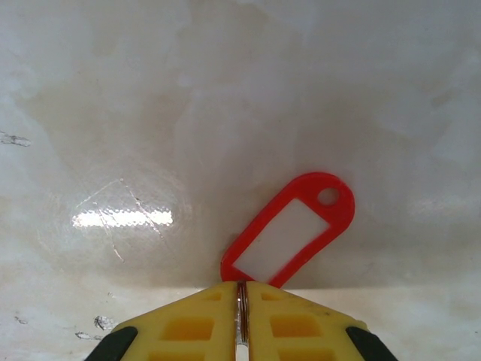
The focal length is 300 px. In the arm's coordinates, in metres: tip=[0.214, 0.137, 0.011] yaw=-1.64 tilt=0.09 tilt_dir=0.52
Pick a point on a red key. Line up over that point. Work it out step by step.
Red key: pixel (289, 233)
Going straight down, the gripper lands at: (243, 283)
Error right in the image: about 0.015 m
Error up in the image: about 0.020 m
Image right, in the arm's axes = (cos(yaw), sin(yaw)) = (cos(-1.64), sin(-1.64)) = (-0.069, -0.998)
Image up, in the arm's axes = (-sin(yaw), cos(yaw)) = (0.998, -0.069)
Move = error right * image right + error up * image up = 0.015 * (-0.069, -0.998) + 0.020 * (0.998, -0.069) = (0.019, -0.016) m
Goal = tip + move = (0.214, 0.137) + (0.019, -0.016) = (0.233, 0.121) m
Length of the move = sqrt(0.019^2 + (-0.016)^2) = 0.025 m
Lined up before the move (within 0.02 m)? 0.025 >= 0.02, so no
